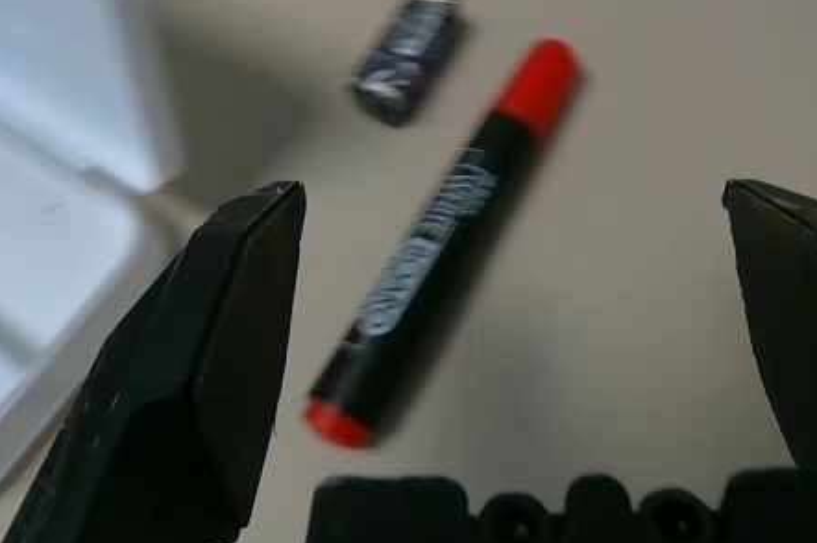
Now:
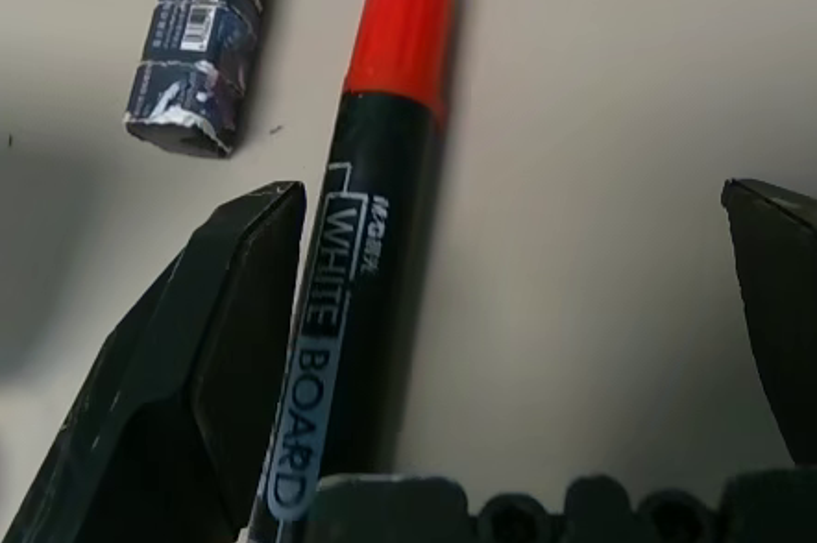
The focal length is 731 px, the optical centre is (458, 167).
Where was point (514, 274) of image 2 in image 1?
[557, 256]
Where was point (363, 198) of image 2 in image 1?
[484, 172]
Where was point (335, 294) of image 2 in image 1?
[446, 219]
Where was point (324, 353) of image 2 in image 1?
[427, 249]
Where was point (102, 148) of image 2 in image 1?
[319, 97]
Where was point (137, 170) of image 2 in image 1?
[338, 117]
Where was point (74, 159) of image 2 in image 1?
[301, 98]
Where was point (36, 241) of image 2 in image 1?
[260, 138]
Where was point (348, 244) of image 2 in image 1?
[464, 194]
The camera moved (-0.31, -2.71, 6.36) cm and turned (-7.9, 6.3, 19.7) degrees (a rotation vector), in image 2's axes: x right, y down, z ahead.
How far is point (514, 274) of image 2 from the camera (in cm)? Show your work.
In image 1: (557, 256)
Lens distortion: small
Corrected for the turn = (557, 256) rotated by (7.9, -6.3, -19.7) degrees = (484, 132)
Parallax in y = 132 - 274 = -142 px
Pixels from centre = 132 - 167 = -35 px
Depth = (focal length × move down - pixels from centre × move ahead) / parallax = (731 × (-2.71) - (-35) × 6.36) / (-142) = (-1981.01 - (-222.6)) / (-142) = -1758.41 / (-142) = 12.4 cm
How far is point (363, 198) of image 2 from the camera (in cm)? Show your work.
In image 1: (484, 172)
Lens distortion: small
Corrected for the turn = (484, 172) rotated by (7.9, -6.3, -19.7) degrees = (388, 77)
Parallax in y = 77 - 198 = -121 px
Pixels from centre = 77 - 167 = -90 px
Depth = (focal length × move down - pixels from centre × move ahead) / parallax = (731 × (-2.71) - (-90) × 6.36) / (-121) = (-1981.01 - (-572.4)) / (-121) = -1408.61 / (-121) = 11.6 cm
